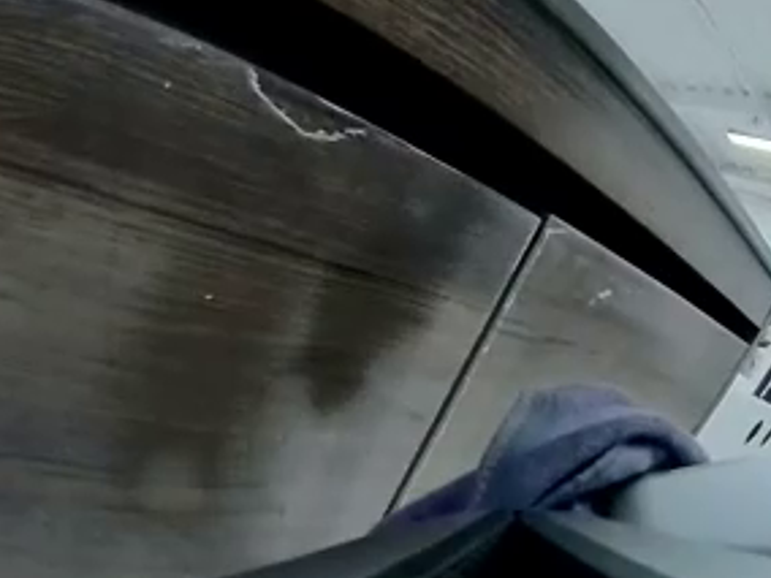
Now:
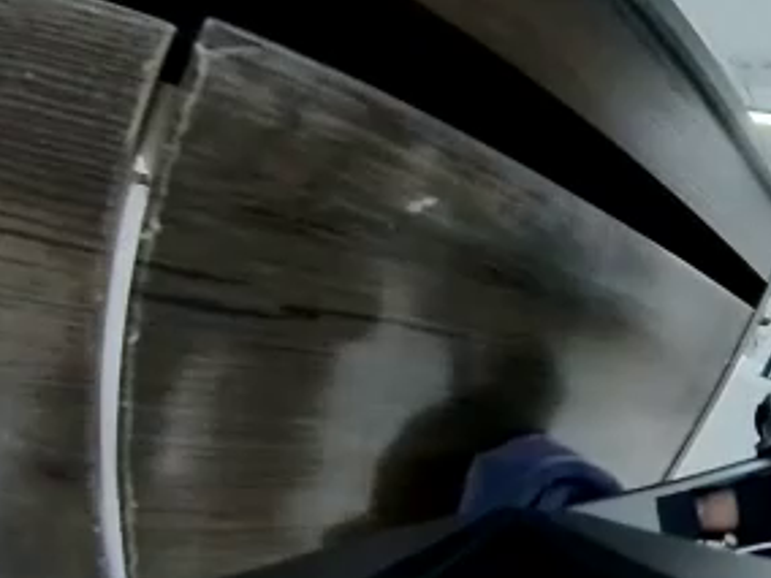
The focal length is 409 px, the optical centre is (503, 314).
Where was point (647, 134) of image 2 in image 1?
[705, 256]
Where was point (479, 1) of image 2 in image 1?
[653, 212]
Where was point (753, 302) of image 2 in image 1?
[747, 336]
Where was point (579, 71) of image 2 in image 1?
[682, 235]
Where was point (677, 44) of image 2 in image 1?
[728, 210]
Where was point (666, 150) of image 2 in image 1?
[712, 262]
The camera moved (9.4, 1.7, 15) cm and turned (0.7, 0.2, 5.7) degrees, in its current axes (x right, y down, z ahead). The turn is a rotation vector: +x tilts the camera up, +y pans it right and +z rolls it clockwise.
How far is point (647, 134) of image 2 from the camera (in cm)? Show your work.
Match in image 1: (705, 256)
Lens distortion: too large to triangulate
Depth ≈ 15.7 cm
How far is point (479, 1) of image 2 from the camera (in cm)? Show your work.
Match in image 1: (653, 212)
Lens distortion: too large to triangulate
Depth ≈ 9.9 cm
